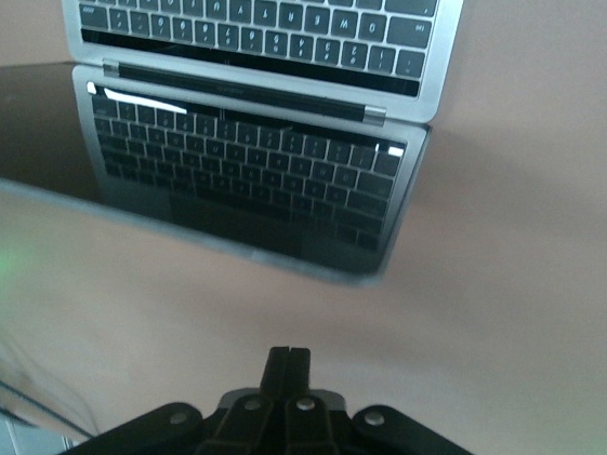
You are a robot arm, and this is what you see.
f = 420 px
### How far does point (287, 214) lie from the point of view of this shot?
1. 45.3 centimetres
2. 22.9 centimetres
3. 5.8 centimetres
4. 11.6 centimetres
2

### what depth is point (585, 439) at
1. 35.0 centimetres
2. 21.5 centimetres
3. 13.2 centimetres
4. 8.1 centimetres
1

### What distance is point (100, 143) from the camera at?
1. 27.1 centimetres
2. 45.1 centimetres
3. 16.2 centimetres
1

